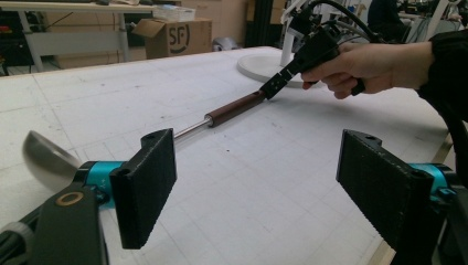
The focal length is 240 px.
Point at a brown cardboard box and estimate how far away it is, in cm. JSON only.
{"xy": [174, 39], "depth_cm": 177.4}
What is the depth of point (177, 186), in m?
0.211
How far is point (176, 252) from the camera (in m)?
0.159
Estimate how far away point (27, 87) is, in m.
0.354
